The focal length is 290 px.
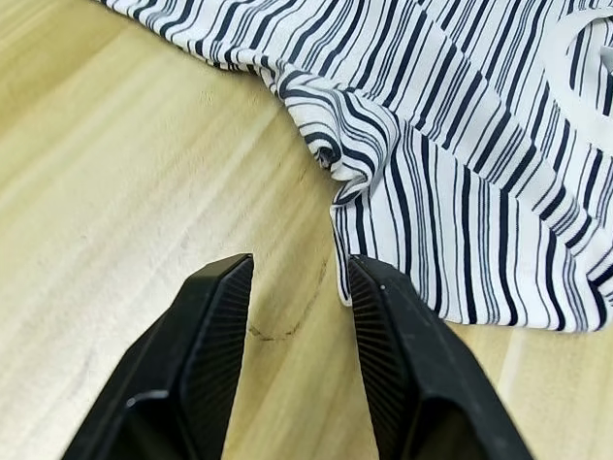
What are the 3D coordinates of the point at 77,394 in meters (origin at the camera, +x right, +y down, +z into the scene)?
(-0.084, 0.060, 0.104)

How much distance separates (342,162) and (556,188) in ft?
0.382

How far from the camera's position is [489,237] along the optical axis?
0.482ft

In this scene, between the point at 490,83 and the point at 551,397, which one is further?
the point at 490,83

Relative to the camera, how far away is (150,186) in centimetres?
13.4

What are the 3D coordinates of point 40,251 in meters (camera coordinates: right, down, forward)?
(-0.108, 0.009, 0.119)

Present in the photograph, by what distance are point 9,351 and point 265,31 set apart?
18.7 cm

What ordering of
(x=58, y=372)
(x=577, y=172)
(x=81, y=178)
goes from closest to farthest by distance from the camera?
(x=58, y=372) → (x=81, y=178) → (x=577, y=172)

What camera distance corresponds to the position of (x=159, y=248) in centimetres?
12.5

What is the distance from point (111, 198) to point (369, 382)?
12.9 centimetres

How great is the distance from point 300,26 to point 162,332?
17.9 centimetres

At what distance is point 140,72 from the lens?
0.155 metres

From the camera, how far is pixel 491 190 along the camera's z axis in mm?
157

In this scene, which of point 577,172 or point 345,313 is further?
point 577,172

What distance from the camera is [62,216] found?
12.6 cm

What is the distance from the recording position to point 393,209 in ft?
0.465

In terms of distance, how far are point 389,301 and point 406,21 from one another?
181 mm

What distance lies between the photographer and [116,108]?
0.147m

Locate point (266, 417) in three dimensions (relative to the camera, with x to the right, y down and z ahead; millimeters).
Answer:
(-15, 72, 108)

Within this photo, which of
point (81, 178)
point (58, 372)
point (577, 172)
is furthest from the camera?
point (577, 172)

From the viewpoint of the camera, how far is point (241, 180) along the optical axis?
0.461 feet

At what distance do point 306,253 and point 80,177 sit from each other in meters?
0.106

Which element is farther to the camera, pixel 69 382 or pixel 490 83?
pixel 490 83
